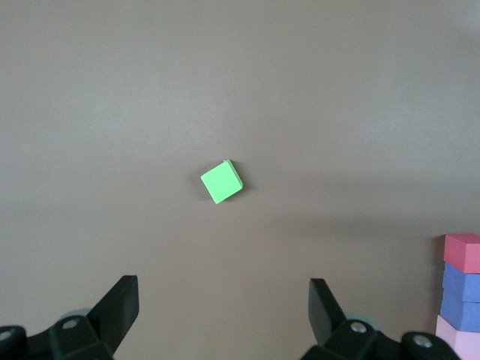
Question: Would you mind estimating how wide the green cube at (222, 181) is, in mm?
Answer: Just about 63 millimeters.

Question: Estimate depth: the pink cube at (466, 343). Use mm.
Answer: It's about 570 millimeters away.

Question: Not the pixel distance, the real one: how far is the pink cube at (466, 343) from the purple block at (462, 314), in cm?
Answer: Approximately 6.2 centimeters.

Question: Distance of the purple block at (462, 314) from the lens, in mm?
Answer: Roughly 560 millimeters.

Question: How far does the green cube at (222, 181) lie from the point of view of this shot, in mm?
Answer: About 550 millimeters.

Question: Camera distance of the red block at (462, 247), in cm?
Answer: Maybe 55.7 centimeters.

